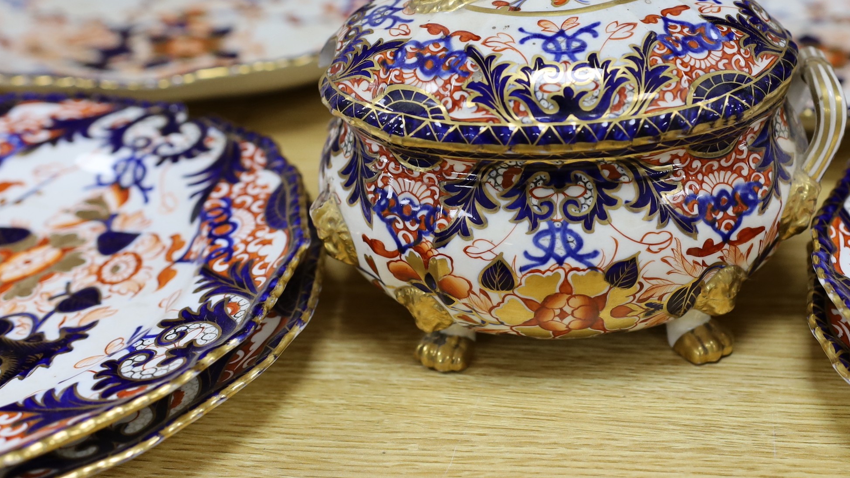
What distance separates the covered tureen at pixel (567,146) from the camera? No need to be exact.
Somewhere near 50 cm.
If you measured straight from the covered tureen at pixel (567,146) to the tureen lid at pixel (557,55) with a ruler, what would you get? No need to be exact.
approx 3 cm
